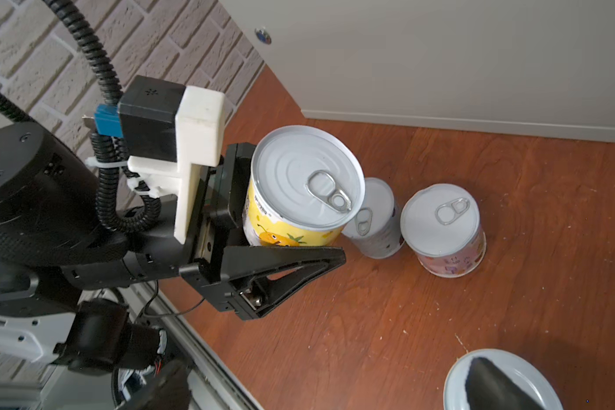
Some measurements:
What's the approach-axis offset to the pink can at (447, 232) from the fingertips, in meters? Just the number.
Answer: 0.180
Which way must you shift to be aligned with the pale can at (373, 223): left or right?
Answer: right
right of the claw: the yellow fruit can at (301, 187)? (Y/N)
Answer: N
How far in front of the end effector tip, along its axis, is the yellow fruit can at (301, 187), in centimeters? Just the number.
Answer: 10.6
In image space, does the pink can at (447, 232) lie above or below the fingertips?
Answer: above
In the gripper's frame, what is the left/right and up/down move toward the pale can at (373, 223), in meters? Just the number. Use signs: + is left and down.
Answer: -0.056, 0.077
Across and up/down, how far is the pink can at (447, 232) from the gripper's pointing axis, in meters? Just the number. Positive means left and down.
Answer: -0.119, 0.060
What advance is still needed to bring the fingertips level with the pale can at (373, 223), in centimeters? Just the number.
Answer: 22.5
